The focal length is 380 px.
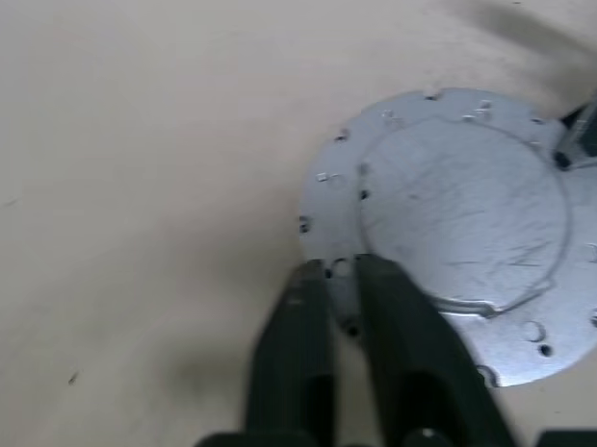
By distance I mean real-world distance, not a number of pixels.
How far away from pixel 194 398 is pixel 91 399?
31 mm

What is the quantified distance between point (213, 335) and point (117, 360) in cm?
3.0

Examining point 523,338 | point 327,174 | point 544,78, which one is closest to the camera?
point 523,338

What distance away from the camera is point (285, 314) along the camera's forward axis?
77mm

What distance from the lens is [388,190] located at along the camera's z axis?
113 mm

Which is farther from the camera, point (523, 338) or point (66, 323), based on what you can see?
point (66, 323)

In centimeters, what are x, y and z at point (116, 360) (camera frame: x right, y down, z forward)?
(-5.6, 4.2, 11.5)

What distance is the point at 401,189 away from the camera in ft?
0.369

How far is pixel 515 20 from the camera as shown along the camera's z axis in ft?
0.578

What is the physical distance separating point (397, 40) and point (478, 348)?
0.466 feet

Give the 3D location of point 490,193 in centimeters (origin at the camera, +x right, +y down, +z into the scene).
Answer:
(5.6, -0.9, 10.9)

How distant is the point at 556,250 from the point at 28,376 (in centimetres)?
15.7

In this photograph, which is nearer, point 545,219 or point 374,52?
point 545,219

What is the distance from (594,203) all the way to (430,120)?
0.171ft

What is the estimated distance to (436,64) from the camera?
0.545ft

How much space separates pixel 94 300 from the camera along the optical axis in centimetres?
12.2

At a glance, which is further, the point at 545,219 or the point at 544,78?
the point at 544,78

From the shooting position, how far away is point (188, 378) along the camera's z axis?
0.365 ft

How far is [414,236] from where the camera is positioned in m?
0.106

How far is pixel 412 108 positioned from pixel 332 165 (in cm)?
3.4

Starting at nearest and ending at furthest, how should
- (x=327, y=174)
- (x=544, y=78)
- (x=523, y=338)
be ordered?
(x=523, y=338), (x=327, y=174), (x=544, y=78)

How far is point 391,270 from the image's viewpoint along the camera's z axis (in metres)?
0.092

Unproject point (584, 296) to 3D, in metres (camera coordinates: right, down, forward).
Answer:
(0.075, 0.019, 0.097)
